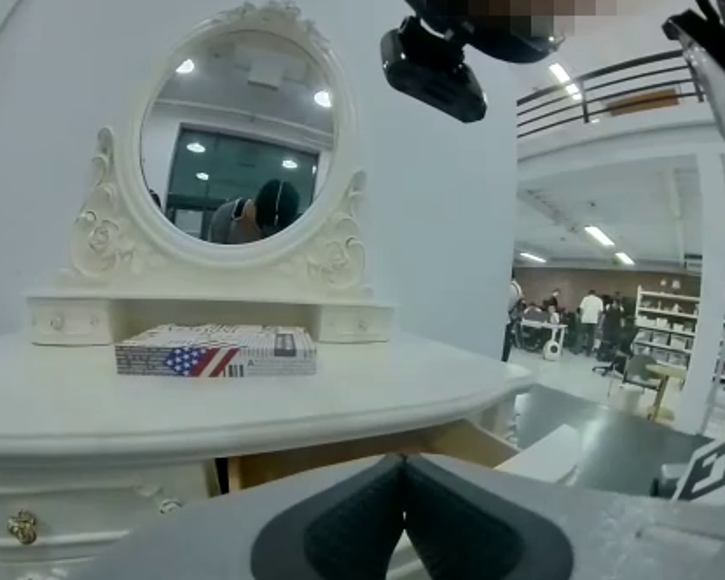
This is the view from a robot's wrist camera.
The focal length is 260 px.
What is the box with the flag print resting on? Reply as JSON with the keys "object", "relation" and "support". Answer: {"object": "box with flag print", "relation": "on", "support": "white dressing table"}
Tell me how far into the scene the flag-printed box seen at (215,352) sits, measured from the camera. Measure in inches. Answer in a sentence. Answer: In this image, the depth of the flag-printed box seen at (215,352) is roughly 11.7 in.
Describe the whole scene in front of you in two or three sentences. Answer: A white dressing table with carved decoration stands against a pale wall, with a mirror above it and a patterned box on its top. My dark gripper tips are at the bottom of the view, near an open drawer. To the right is a large room with people, shelves and ceiling lights in the background.
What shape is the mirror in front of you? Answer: The mirror is oval.
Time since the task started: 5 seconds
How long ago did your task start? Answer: 5 seconds ago
